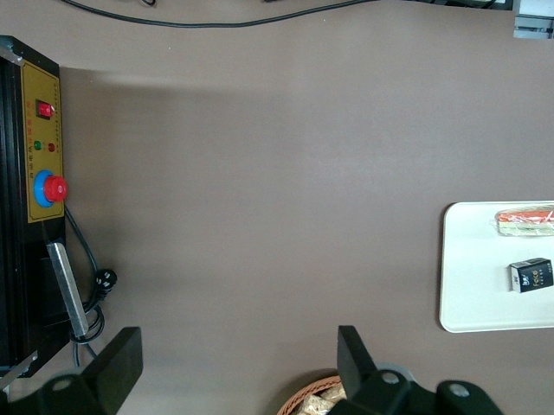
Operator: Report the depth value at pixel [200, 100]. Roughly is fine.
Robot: 55 cm.
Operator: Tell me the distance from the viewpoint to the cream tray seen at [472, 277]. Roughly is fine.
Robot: 63 cm.
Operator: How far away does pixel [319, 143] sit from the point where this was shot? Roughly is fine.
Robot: 58 cm.
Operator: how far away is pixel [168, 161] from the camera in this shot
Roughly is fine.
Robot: 55 cm.
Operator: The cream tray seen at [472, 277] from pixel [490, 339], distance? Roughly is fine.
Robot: 14 cm.
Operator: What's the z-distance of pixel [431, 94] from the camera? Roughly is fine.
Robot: 59 cm.
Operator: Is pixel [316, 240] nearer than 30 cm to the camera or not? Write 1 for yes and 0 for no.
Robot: 0
